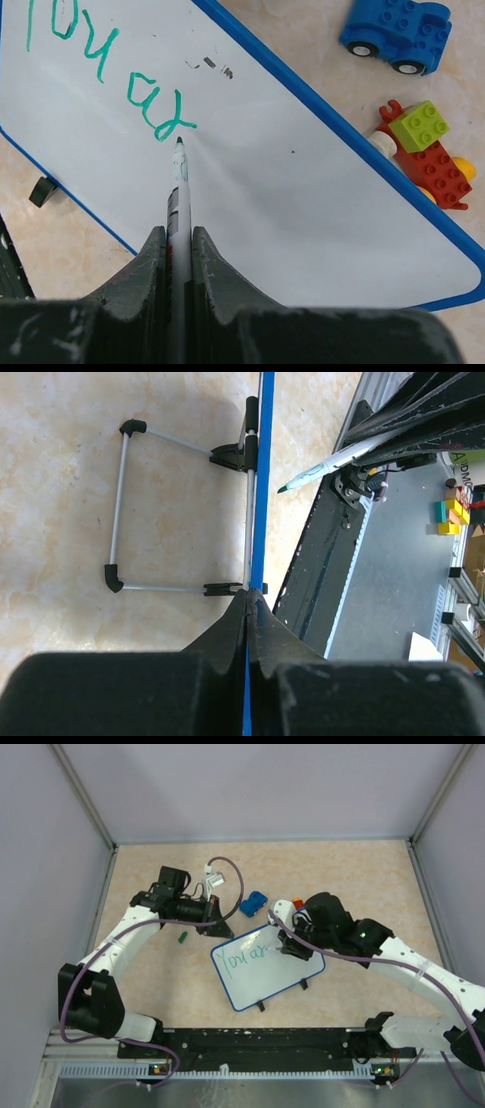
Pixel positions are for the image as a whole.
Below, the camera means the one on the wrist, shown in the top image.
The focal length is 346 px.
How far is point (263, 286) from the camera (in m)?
0.240
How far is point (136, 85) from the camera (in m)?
0.191
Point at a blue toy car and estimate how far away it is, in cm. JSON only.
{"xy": [396, 29], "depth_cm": 29.7}
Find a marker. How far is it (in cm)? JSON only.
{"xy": [178, 196], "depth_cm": 14.5}
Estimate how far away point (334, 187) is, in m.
0.165
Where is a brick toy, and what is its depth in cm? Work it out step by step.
Location: (423, 144)
Edges: (407, 110), (432, 144)
Span in pixels = √((432 − 407)² + (144 − 110)²) = 42 px
Real span ≈ 3.4 cm
Depth = focal length × real span ÷ span in pixels = 346 × 3.4 ÷ 42 = 28.0 cm
